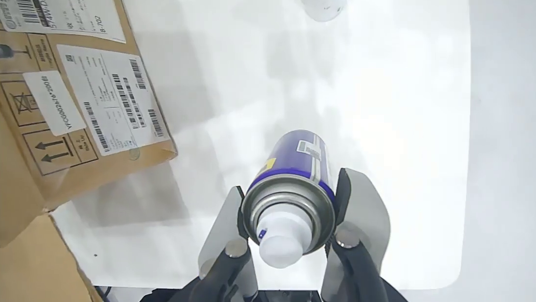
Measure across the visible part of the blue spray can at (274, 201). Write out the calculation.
True size ≈ 4.1 cm
Endpoints: (242, 207), (333, 191)
Size in pixels = sqrt((333 - 242)^2 + (207 - 191)^2) = 92 px
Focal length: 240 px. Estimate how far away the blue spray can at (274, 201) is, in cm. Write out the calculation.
Depth = focal length * true size / size in pixels = 240 * 4.1 / 92 = 10.7 cm
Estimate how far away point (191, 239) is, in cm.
35.3
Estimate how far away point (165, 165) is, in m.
0.31
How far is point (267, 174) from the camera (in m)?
0.11
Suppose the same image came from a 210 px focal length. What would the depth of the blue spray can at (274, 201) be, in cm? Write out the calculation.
Depth = focal length * true size / size in pixels = 210 * 4.1 / 92 = 9.4 cm
